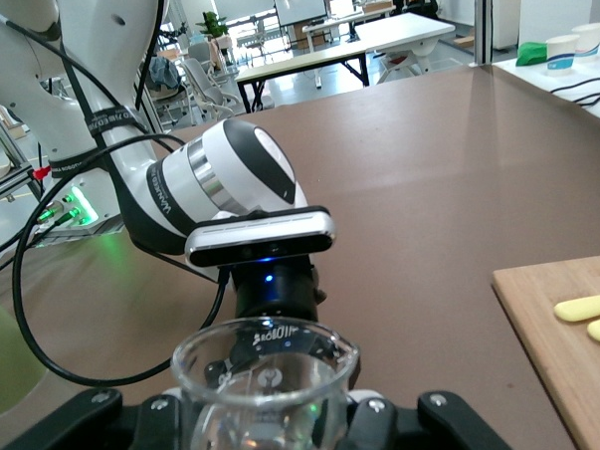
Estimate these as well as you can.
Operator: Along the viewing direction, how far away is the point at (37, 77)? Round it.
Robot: The depth is 67 centimetres.
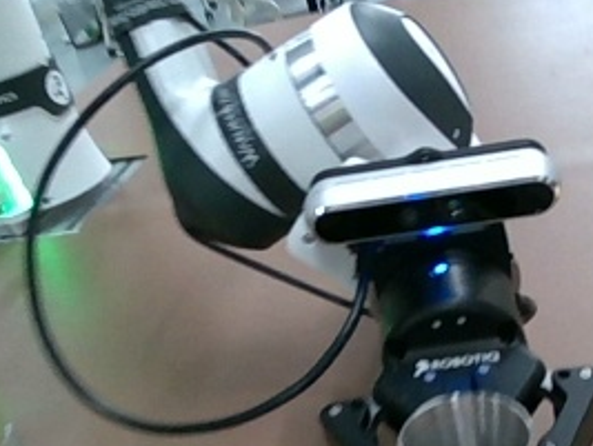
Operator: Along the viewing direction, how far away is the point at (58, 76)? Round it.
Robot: The depth is 96 centimetres.
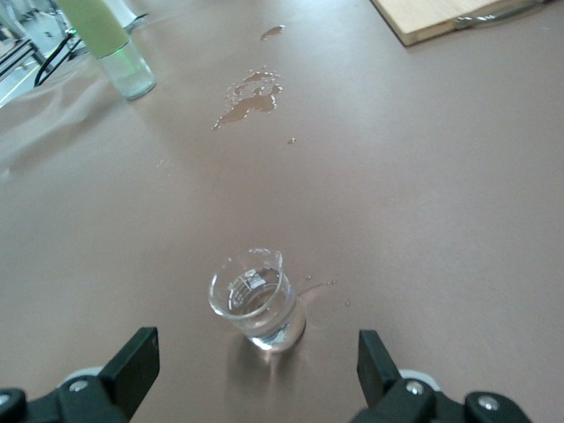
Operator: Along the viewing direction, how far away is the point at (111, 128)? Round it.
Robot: The depth is 58 centimetres.
